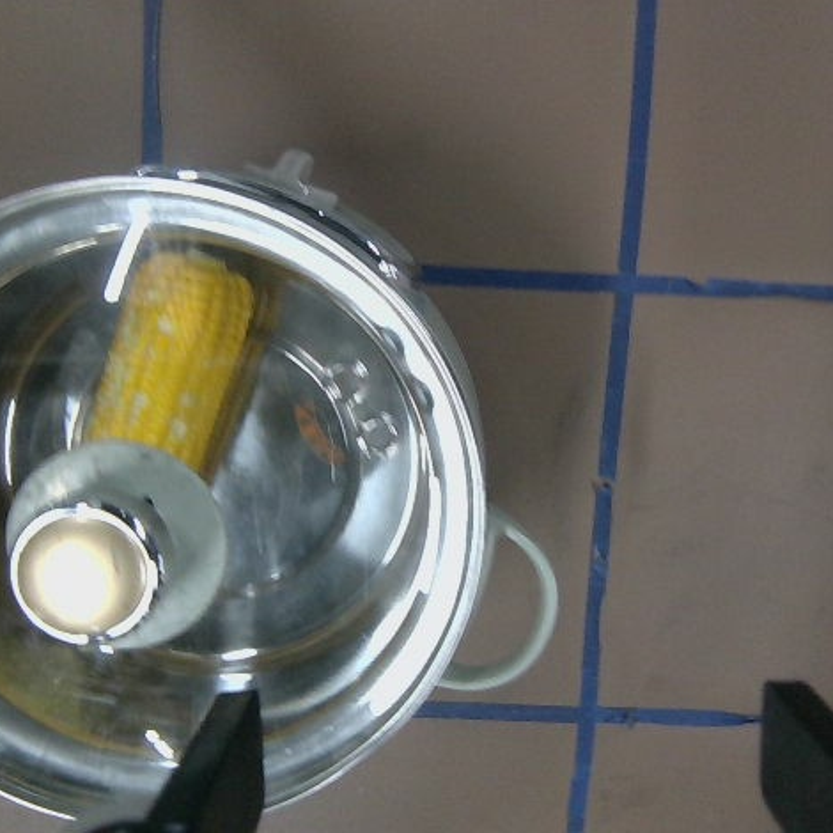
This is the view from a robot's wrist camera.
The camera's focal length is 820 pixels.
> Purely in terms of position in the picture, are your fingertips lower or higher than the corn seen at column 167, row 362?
Lower.
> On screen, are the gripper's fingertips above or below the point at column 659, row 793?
Above.
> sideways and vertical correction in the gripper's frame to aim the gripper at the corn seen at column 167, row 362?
Left: 12.2 cm / up: 6.1 cm.
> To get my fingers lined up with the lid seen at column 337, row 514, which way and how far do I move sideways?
Left: 6.4 cm.
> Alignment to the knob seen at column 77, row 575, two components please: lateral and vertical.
Left: 11.7 cm / up: 0.5 cm.
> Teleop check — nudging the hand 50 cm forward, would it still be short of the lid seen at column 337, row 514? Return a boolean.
False
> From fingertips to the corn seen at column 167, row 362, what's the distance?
21.8 cm.
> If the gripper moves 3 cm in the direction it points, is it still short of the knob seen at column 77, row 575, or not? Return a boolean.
True
